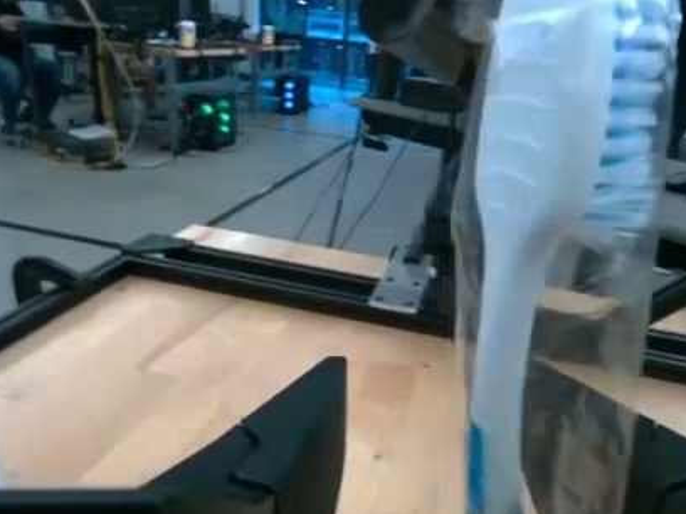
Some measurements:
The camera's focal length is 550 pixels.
Query: At what distance from the camera does pixel [266, 24] appear (meters)? Tell me briefly.
Result: Pixel [266, 24] sits about 5.06m away.
Query: How far is pixel [105, 486] from where the picture was taken (meters)? Tell me briefly.
Result: About 0.34m.
Query: What's the depth to pixel [303, 66] (meters)? Tell me briefly.
Result: Its depth is about 5.22m.
Query: Estimate the distance from the camera to pixel [185, 340]. [meters] Tell me briefly.
Result: About 0.51m.
Query: Pixel [518, 365] or pixel [128, 140], which one's closer? Tell me briefly.
Result: Pixel [518, 365], by the look of it.
Query: What's the depth to pixel [2, 32] (meters)? Tell me briefly.
Result: Maybe 3.81m.
Query: Length of the straight line joining pixel [185, 340] and pixel [128, 140] (meters)? Tell me briefly.
Result: I'd say 4.13m.
